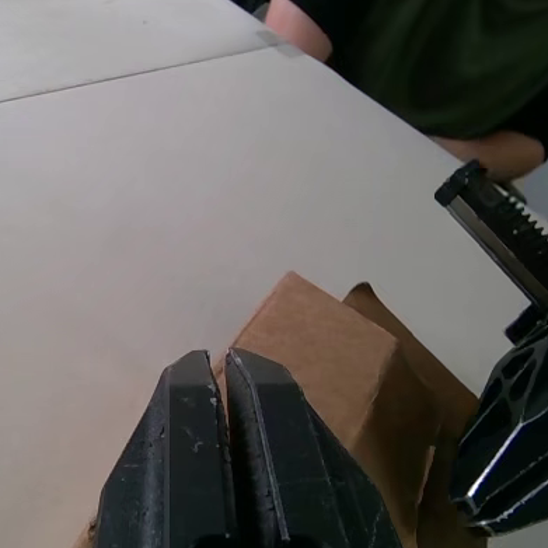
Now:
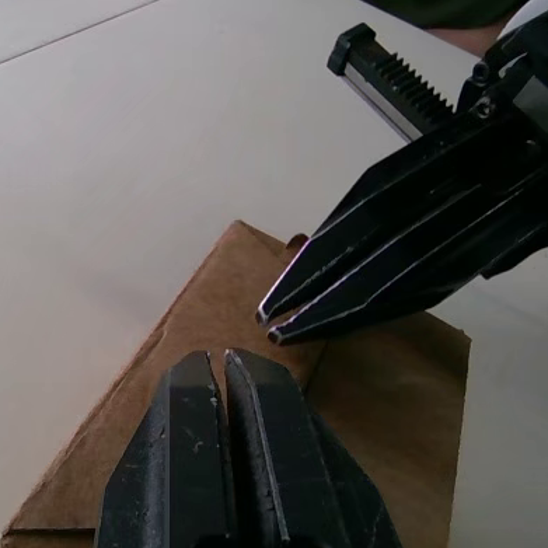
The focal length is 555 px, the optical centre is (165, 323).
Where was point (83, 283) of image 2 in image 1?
[115, 311]
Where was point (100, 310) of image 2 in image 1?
[129, 339]
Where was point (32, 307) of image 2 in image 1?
[66, 326]
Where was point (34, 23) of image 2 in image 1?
[83, 61]
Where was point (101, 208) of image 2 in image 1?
[136, 242]
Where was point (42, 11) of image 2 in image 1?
[92, 52]
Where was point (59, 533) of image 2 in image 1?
hidden
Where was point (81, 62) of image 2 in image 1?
[126, 104]
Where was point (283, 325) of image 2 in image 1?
moved
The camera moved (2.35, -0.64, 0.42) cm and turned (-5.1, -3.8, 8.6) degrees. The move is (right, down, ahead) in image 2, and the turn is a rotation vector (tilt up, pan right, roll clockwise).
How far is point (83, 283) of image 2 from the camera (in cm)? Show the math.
Same point in image 1: (115, 311)
Lens distortion: small
Corrected for the turn = (115, 311) rotated by (5.1, 3.8, -8.6) degrees = (147, 267)
Parallax in x = 147 − 83 = 64 px
Pixels from centre = 147 − 165 = -18 px
Depth = (focal length × move right − pixels from centre × move ahead) ÷ parallax = (555 × 2.35 − (-18) × 0.42) ÷ 64 = (1304.25 − (-7.56)) ÷ 64 = 1311.81 ÷ 64 = 20.5 cm
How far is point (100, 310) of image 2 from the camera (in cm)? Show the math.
Same point in image 1: (129, 339)
Lens distortion: small
Corrected for the turn = (129, 339) rotated by (5.1, 3.8, -8.6) degrees = (165, 292)
Parallax in x = 165 − 100 = 65 px
Pixels from centre = 165 − 165 = 0 px
Depth = (focal length × move right − pixels from centre × move ahead) ÷ parallax = (555 × 2.35 − 0 × 0.42) ÷ 65 = (1304.25 − 0) ÷ 65 = 1304.25 ÷ 65 = 20.1 cm
